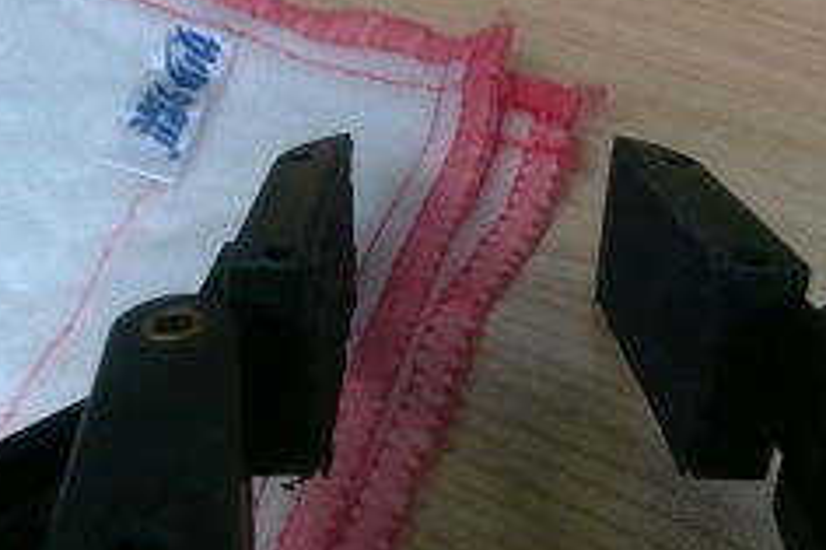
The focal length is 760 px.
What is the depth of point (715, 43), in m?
0.133
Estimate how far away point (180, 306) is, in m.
0.071
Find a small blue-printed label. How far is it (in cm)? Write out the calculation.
Location: (152, 145)
Edge pixels: (144, 88), (200, 117)
Size in the image = √((200 − 144)² + (117 − 88)²) = 63 px
Real size ≈ 1.0 cm
Distance = focal length × real size ÷ size in the image = 760 × 1.0 ÷ 63 = 12.1 cm
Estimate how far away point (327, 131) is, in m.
0.126
